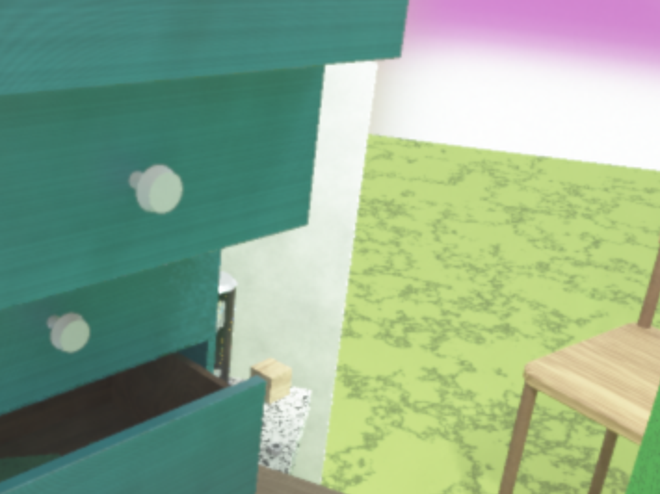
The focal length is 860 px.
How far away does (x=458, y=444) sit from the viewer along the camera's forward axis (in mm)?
2208

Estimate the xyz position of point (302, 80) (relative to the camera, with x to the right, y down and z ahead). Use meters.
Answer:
(-0.019, -0.112, 0.590)

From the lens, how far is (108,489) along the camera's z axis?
2.005 feet

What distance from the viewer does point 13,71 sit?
360mm

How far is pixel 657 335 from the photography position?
1857mm

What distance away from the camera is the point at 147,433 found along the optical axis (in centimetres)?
62.4

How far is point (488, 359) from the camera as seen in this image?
2.671m

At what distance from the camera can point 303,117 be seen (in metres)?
0.603

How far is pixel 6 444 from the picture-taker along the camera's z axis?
778 mm

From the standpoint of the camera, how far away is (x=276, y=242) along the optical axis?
1243 millimetres
